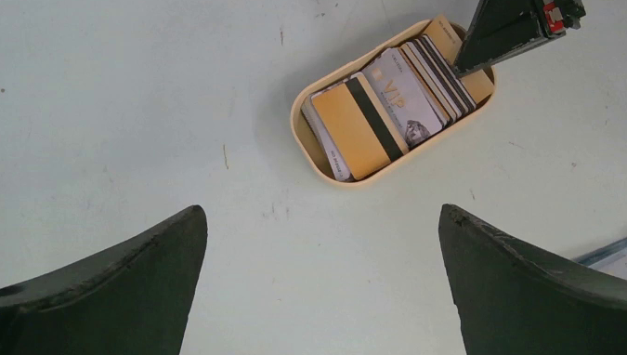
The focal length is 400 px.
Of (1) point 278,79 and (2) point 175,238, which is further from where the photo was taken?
(1) point 278,79

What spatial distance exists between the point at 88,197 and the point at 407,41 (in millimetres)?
343

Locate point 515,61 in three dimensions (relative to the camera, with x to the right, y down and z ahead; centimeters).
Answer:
(20.7, -11.9, 39.8)

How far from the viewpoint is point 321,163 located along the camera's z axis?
0.36 metres

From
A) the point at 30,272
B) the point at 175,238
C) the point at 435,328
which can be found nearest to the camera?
the point at 175,238

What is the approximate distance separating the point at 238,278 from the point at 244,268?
0.035 feet

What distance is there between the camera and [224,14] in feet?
1.39

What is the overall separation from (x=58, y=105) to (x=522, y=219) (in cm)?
47.3

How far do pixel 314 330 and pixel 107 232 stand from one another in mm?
215

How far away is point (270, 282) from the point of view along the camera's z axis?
1.210 ft

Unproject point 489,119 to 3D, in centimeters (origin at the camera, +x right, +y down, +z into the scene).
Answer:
(17.5, -5.8, 38.8)

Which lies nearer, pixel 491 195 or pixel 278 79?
pixel 491 195

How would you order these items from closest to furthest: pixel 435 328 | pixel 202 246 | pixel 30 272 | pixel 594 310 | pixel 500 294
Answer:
pixel 594 310 → pixel 500 294 → pixel 202 246 → pixel 435 328 → pixel 30 272

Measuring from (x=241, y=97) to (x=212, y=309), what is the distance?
20.5 cm

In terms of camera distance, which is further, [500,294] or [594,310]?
[500,294]

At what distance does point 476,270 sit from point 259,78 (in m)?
0.34

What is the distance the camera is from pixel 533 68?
15.59 inches

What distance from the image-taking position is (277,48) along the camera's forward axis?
0.41 m

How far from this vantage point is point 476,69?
1.110 ft

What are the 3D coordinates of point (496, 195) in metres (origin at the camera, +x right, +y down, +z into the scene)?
(0.174, 0.017, 0.374)

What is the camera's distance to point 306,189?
1.258 ft

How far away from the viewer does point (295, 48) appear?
41.2cm

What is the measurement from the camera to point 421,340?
35.3cm
